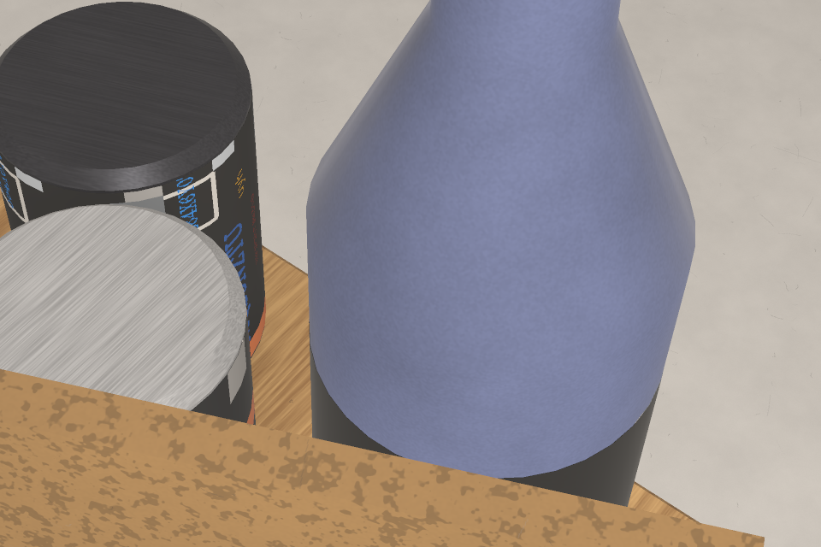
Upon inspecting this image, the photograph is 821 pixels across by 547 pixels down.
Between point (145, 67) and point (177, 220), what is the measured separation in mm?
56

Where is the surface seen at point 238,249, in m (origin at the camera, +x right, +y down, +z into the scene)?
(-0.050, -0.007, 0.466)

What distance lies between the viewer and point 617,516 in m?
0.229

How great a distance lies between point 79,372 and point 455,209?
138mm

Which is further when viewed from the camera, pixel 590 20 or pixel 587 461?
pixel 587 461

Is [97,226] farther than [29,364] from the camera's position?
Yes

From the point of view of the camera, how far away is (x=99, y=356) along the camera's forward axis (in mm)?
379

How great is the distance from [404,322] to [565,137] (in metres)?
0.046

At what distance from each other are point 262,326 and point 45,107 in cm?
11.7

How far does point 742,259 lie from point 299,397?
0.901m

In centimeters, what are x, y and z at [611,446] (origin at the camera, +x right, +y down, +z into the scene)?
(4.1, 3.5, 32.1)

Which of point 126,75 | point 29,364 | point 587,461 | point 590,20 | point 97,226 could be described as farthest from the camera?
point 126,75

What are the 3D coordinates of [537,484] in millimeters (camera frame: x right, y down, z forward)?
(25, 42, 318)

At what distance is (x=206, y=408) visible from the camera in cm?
38.1

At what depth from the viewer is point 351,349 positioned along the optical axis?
0.994 ft

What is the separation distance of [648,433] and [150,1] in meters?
0.653

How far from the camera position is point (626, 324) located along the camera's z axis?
29.0cm

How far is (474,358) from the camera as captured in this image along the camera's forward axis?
28.5cm

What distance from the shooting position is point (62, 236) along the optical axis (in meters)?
0.402

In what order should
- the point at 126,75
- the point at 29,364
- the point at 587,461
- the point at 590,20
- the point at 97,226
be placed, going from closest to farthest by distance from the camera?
1. the point at 590,20
2. the point at 587,461
3. the point at 29,364
4. the point at 97,226
5. the point at 126,75

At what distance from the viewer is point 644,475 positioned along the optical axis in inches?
47.59

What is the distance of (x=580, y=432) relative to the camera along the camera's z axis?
1.010ft

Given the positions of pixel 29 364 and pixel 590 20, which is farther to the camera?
pixel 29 364
